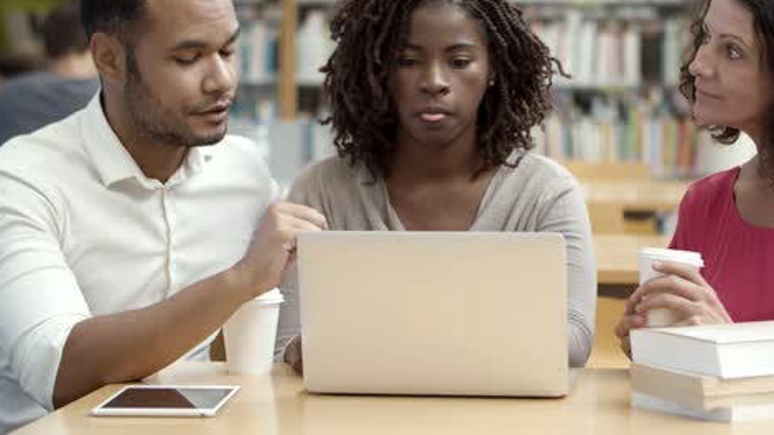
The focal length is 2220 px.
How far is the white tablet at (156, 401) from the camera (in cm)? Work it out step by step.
Edges: (91, 413), (239, 386)
Actual span ≈ 17.7 cm
Apparent span = √((239 − 91)² + (413 − 386)²) = 150 px
Depth = focal length × actual span / apparent span = 2220 × 17.7 / 150 = 262.0 cm
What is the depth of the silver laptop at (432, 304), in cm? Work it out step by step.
Edges: (299, 310), (567, 314)
Actual span ≈ 31.4 cm
Apparent span = √((567 − 299)² + (314 − 310)²) = 268 px
Depth = focal length × actual span / apparent span = 2220 × 31.4 / 268 = 260.1 cm
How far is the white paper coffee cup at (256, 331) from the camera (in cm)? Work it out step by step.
Edges: (271, 290), (257, 375)
Actual span ≈ 10.8 cm
Apparent span = √((271 − 257)² + (375 − 290)²) = 86 px
Depth = focal length × actual span / apparent span = 2220 × 10.8 / 86 = 278.8 cm
